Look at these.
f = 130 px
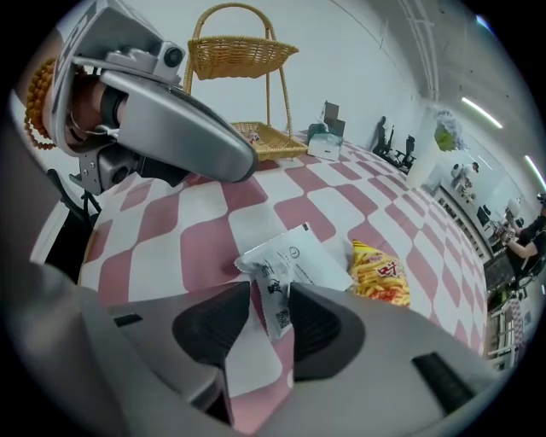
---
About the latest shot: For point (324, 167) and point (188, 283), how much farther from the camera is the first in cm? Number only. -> 18.6
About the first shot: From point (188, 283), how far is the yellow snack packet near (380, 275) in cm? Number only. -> 18.3
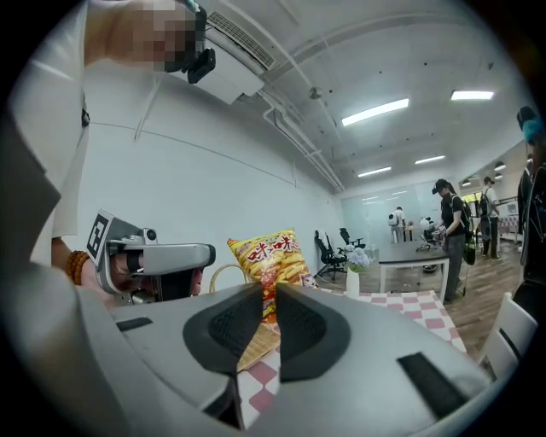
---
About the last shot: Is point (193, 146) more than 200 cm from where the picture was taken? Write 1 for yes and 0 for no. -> 0
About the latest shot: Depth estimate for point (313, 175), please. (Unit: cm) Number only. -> 345.3
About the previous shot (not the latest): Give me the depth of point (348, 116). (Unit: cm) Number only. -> 124.7
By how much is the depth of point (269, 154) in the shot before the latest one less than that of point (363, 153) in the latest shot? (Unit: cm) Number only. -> 340.4
